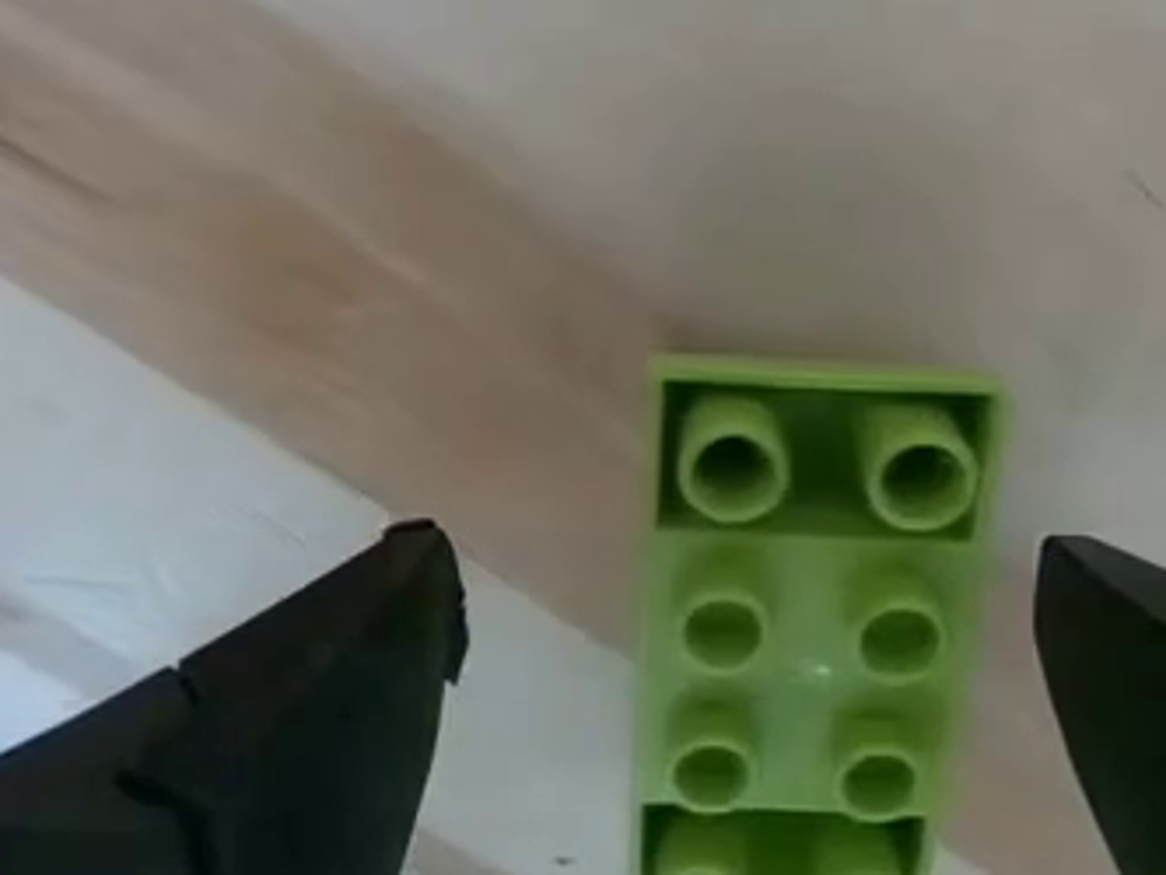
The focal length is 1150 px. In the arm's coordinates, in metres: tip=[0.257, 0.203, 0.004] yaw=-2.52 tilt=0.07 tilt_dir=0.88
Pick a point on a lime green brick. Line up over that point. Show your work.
Lime green brick: pixel (814, 638)
Going straight down, the gripper lands at: (751, 576)
Gap right in the image ≈ 0.005 m
Gap up in the image ≈ -0.005 m
Image right, in the arm's axes = (cos(yaw), sin(yaw)) = (cos(-2.52), sin(-2.52)) = (-0.813, -0.582)
Image up, in the arm's axes = (-sin(yaw), cos(yaw)) = (0.582, -0.813)
Move = gap right × image right + gap up × image up = 0.005 × (-0.813, -0.582) + (-0.005) × (0.582, -0.813) = (-0.007, 0.001) m
Target = tip + move = (0.257, 0.203) + (-0.007, 0.001) = (0.250, 0.204) m
Length of the move = √((-0.007)² + 0.001²) = 0.007 m
Lined up to begin with (within 0.02 m)? 0.007 < 0.02, so yes
